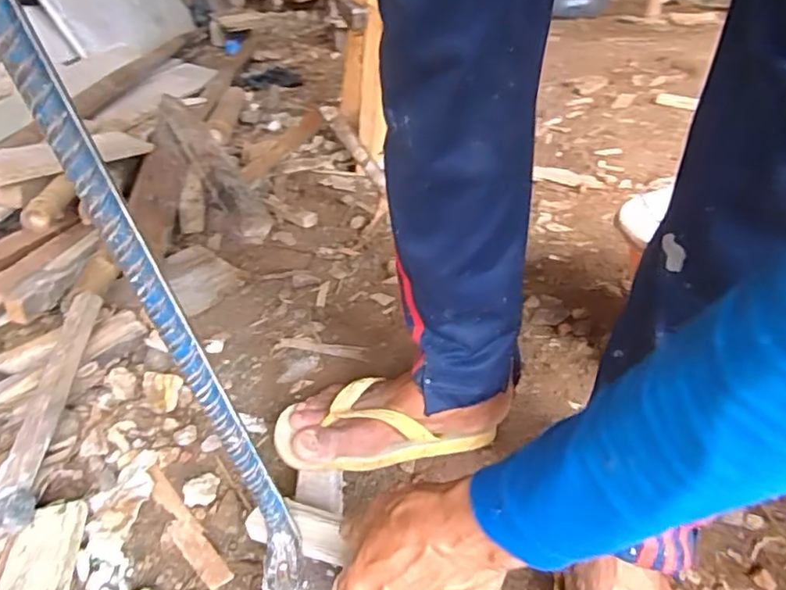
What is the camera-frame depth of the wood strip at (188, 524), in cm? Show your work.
Edge pixels: (150, 469), (229, 582)
Physical size across the line of sight ~ 13.4 cm
Size in pixels = sqrt((229 - 150)**2 + (582 - 469)**2) = 138 px
Focal length ~ 610 px
Depth = focal length * physical size / size in pixels = 610 * 13.4 / 138 = 59.2 cm
